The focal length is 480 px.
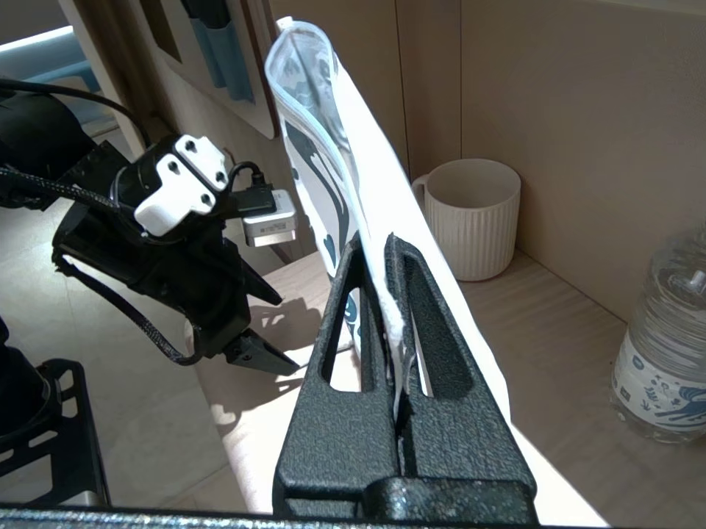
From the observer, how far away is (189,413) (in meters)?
1.36

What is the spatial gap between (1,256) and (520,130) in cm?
260.3

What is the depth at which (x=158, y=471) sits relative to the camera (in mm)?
1234

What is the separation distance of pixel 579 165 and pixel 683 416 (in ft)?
0.68

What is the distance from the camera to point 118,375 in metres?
1.52

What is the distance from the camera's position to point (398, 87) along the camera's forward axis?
51.8cm

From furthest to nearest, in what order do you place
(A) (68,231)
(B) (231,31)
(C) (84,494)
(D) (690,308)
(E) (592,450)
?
(B) (231,31) > (C) (84,494) > (E) (592,450) > (A) (68,231) > (D) (690,308)

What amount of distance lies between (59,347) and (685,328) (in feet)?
6.22

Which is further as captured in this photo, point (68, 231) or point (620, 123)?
point (620, 123)

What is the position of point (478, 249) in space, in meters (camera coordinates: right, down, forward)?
(0.121, -0.015, 0.466)

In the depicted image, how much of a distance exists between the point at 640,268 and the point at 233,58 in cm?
104.0

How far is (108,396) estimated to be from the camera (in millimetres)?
1463

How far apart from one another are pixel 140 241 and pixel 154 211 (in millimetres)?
43

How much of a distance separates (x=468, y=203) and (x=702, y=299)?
0.27 metres

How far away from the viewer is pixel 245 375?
1.479ft

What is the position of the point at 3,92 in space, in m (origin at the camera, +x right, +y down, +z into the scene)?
(-0.223, -0.110, 0.292)

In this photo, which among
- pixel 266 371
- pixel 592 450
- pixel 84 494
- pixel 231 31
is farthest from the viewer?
pixel 231 31

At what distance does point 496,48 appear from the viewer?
1.417 ft

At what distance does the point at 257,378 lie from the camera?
0.45 meters

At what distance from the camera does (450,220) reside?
452 mm

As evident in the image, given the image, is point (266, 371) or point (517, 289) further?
point (517, 289)

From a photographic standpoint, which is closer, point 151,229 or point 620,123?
point 151,229

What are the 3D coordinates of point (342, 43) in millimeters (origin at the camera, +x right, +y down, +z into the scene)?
(-12, -221, 473)
